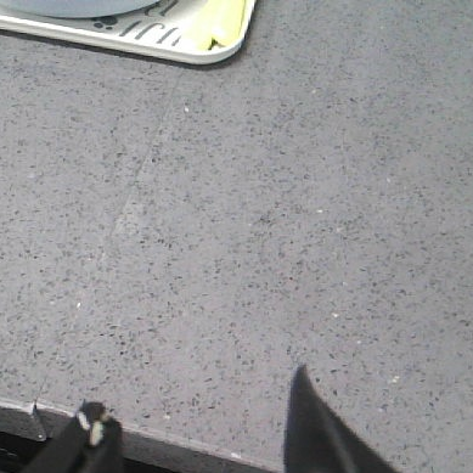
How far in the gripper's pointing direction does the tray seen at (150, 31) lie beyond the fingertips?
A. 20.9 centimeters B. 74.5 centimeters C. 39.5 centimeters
C
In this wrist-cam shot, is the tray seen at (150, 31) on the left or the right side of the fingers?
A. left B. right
A
